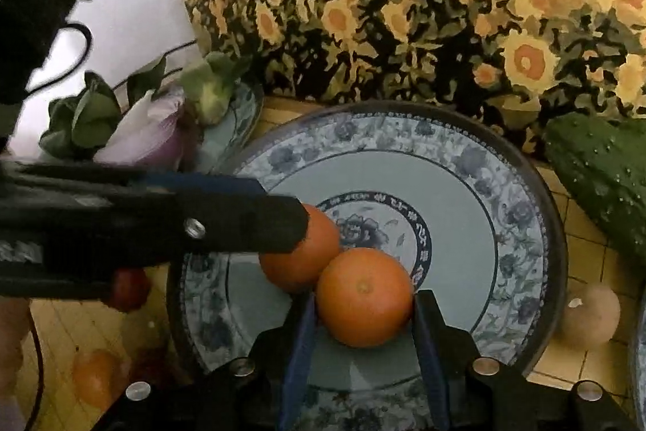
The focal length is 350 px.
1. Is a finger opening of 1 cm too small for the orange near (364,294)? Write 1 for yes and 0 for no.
1
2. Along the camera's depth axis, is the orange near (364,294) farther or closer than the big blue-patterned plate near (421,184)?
closer
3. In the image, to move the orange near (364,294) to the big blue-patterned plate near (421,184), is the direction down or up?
up
